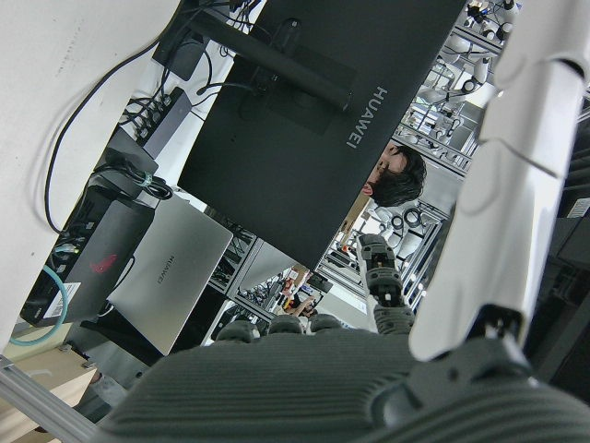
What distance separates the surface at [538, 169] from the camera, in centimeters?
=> About 7.9 centimeters from the camera.
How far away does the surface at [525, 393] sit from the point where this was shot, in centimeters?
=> 6.7 centimeters, roughly.
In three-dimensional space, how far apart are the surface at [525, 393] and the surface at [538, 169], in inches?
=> Looks like 1.6 inches.
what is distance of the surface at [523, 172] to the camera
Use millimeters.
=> Somewhere near 79 millimeters.
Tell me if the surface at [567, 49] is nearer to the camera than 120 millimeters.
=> Yep.
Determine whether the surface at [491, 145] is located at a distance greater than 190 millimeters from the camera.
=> Nope.
